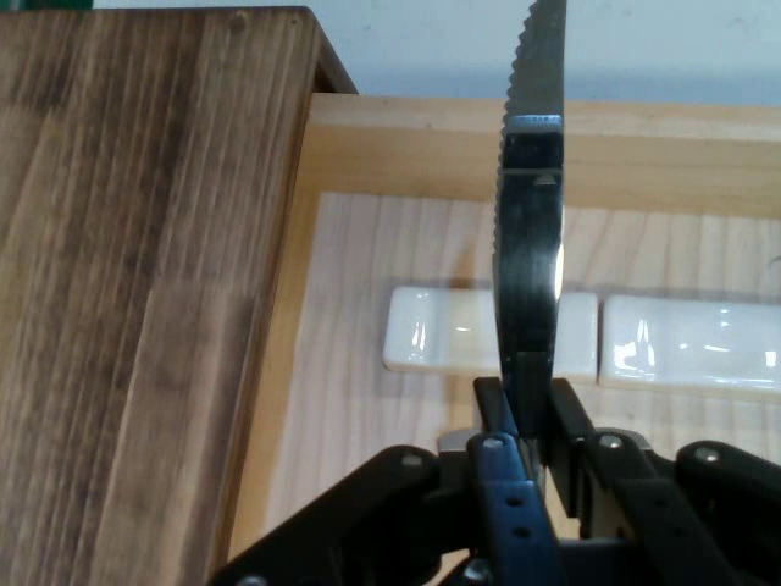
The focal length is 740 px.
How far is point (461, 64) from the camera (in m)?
0.456
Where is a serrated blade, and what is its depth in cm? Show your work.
Location: (530, 192)
Edge pixels: (496, 218), (562, 220)
Size in pixels = √((562 - 496)² + (220 - 218)²) = 66 px
Real size ≈ 1.4 cm
Depth = focal length · real size / size in pixels = 740 · 1.4 / 66 = 15.7 cm
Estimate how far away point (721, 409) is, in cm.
37.5
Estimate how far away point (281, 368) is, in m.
0.435
